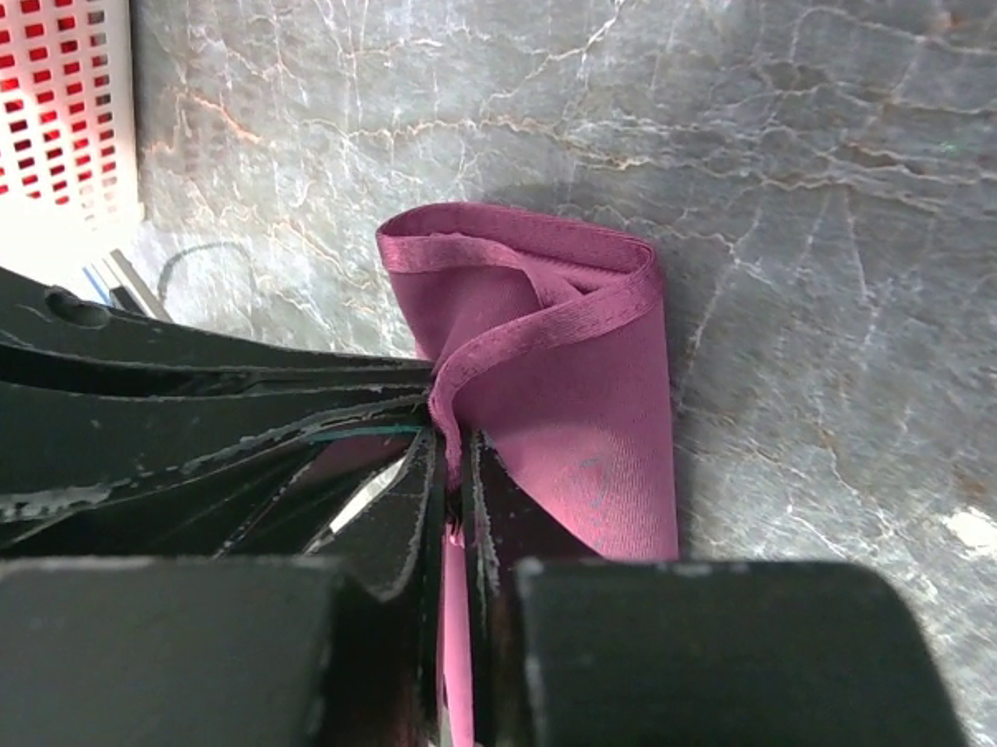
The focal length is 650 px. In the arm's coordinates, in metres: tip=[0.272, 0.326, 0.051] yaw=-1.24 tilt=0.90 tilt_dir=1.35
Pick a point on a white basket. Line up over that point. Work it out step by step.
White basket: pixel (35, 90)
Spot straight below the gripper: (566, 385)
Gap right in the picture ≈ -0.254 m
Gap up in the picture ≈ 0.067 m
Picture right, in the arm's axes = (cos(yaw), sin(yaw)) = (cos(-1.24), sin(-1.24)) = (0.325, -0.946)
Picture up, in the arm's axes = (-sin(yaw), cos(yaw)) = (0.946, 0.325)
Move = gap right × picture right + gap up × picture up = -0.254 × (0.325, -0.946) + 0.067 × (0.946, 0.325) = (-0.019, 0.262) m
New position = tip + move = (0.272, 0.326) + (-0.019, 0.262) = (0.253, 0.588) m
Length of the move = √((-0.019)² + 0.262²) = 0.263 m
Lined up already (within 0.02 m)? 0.263 ≥ 0.02, so no
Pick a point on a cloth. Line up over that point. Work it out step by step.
Cloth: pixel (587, 448)
Spot straight below the gripper: (566, 385)
Gap right in the picture ≈ 0.022 m
Gap up in the picture ≈ -0.001 m
Picture right, in the arm's axes = (cos(yaw), sin(yaw)) = (cos(-1.24), sin(-1.24)) = (0.325, -0.946)
Picture up, in the arm's axes = (-sin(yaw), cos(yaw)) = (0.946, 0.325)
Move = gap right × picture right + gap up × picture up = 0.022 × (0.325, -0.946) + (-0.001) × (0.946, 0.325) = (0.006, -0.021) m
New position = tip + move = (0.272, 0.326) + (0.006, -0.021) = (0.278, 0.305) m
Length of the move = √(0.006² + (-0.021)²) = 0.022 m
Lined up already (within 0.02 m)? 0.022 ≥ 0.02, so no
